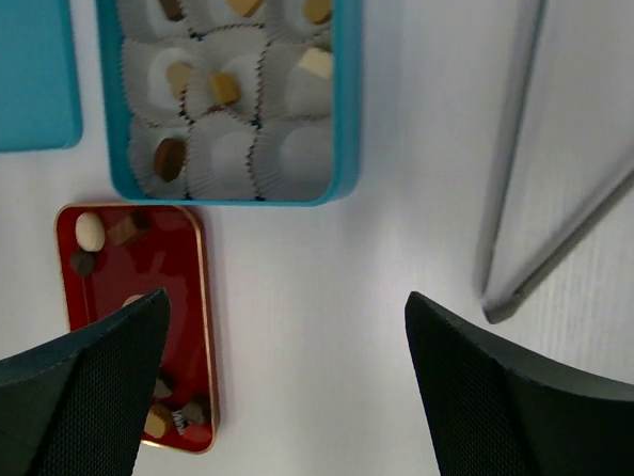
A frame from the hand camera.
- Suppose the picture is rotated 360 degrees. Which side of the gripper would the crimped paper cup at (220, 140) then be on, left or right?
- left
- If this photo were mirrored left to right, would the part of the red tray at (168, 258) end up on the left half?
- no
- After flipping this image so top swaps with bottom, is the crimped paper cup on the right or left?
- left
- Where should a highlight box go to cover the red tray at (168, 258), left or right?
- left
